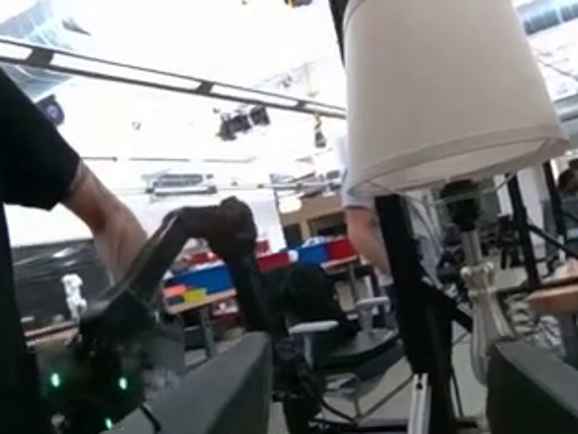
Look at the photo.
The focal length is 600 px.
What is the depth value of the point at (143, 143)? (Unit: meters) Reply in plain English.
The point at (143, 143) sits about 5.52 m away.
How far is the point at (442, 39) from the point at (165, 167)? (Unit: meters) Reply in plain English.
Roughly 5.13 m in a straight line.
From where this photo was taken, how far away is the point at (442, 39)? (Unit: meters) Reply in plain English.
That's 0.60 m.
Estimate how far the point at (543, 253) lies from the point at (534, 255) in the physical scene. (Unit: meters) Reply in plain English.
Roughly 0.06 m in a straight line.
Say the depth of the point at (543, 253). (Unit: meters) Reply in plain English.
I'd say 2.12 m.
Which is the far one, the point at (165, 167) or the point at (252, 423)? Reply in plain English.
The point at (165, 167), I'd say.
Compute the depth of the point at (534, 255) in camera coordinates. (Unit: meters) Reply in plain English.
Close to 2.09 m.
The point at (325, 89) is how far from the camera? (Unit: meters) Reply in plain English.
About 5.44 m from the camera.
